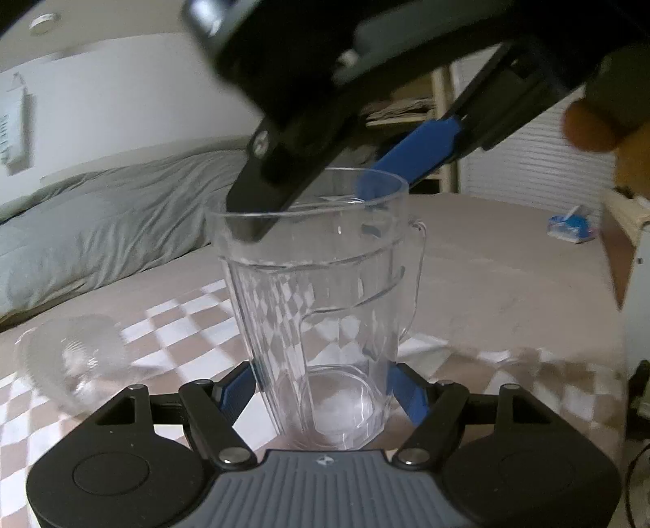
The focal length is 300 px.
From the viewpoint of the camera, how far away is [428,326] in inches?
15.25

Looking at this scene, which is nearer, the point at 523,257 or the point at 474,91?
the point at 474,91

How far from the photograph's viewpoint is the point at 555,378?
21.3cm

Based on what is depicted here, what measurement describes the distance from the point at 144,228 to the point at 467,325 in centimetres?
88.4

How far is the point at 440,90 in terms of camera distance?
3.122ft

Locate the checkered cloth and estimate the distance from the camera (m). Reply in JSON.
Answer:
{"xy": [179, 325], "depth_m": 0.285}

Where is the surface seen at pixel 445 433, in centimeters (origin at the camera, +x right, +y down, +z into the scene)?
(3.1, 3.5, 6.8)

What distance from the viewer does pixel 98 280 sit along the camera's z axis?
2.259ft

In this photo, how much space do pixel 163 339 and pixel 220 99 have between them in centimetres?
136.8

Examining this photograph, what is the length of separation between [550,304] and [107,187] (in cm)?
125.1

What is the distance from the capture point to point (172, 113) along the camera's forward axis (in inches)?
40.74

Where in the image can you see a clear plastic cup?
[321,293]

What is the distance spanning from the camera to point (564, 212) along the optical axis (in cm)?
83.0

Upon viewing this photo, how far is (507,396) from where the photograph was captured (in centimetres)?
8.1

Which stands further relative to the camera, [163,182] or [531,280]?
[163,182]

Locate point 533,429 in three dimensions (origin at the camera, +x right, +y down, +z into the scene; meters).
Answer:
(0.055, 0.035, 0.061)

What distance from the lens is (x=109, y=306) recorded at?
22.44 inches

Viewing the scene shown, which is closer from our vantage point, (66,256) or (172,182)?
(66,256)
